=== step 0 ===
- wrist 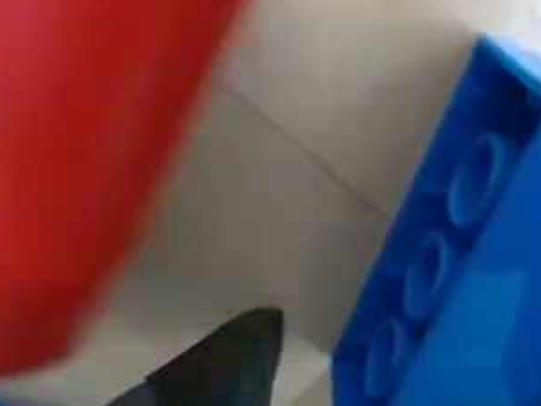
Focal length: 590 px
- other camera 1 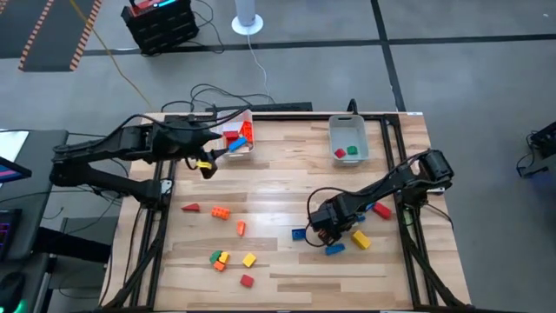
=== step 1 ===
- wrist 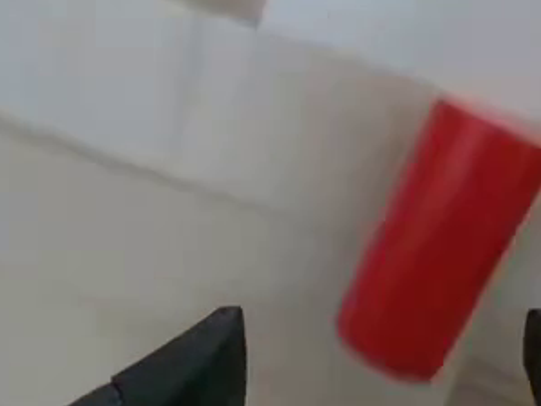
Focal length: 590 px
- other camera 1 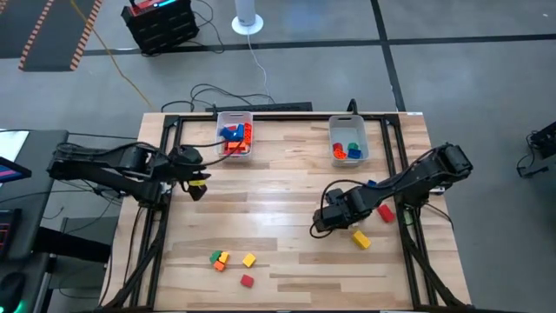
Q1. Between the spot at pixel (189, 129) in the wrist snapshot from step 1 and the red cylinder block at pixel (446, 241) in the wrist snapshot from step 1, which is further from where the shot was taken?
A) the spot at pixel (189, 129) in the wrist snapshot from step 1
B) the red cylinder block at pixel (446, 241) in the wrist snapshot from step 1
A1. A

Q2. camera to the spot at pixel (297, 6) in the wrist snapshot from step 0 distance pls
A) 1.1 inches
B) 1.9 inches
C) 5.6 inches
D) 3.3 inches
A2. D

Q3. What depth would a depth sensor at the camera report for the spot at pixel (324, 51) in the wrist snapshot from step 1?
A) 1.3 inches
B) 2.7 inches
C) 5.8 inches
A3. C

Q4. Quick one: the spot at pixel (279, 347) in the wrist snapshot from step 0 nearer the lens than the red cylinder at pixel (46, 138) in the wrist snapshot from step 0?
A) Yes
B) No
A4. B

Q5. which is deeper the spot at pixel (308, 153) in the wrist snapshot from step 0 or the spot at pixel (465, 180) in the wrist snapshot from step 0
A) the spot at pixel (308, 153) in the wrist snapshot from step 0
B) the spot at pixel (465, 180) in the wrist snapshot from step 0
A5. A

